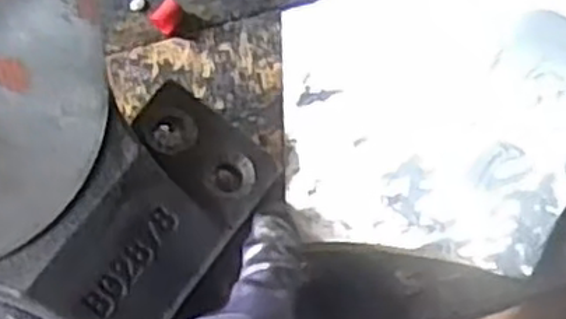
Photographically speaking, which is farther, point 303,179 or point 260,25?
point 260,25

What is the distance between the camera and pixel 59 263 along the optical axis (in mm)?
331

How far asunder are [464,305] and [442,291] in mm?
11

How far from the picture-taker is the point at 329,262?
382mm

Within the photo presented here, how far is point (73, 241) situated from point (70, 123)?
4.4cm

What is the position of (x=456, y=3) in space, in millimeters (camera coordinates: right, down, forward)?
(83, -75, 418)

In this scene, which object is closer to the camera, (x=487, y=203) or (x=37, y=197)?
(x=37, y=197)

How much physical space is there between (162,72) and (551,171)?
0.184 m

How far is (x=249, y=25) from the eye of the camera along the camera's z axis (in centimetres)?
42.8

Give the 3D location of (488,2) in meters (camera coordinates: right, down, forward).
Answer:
(0.099, -0.075, 0.417)

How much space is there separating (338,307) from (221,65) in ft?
0.426

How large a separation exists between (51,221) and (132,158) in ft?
0.126

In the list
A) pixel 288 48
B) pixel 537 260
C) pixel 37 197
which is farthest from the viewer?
pixel 288 48

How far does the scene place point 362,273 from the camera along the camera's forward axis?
381 millimetres

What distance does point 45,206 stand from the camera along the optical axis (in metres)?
0.331

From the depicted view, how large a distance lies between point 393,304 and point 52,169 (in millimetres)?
149

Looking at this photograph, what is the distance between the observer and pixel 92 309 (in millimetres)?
340

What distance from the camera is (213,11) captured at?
431 mm

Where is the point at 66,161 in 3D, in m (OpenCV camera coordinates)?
(-0.082, 0.001, 0.333)

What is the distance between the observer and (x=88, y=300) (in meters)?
0.339

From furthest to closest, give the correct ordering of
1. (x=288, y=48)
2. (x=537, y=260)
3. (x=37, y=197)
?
(x=288, y=48) > (x=537, y=260) > (x=37, y=197)

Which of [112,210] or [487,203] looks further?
[487,203]

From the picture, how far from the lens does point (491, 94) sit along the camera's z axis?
0.399 m
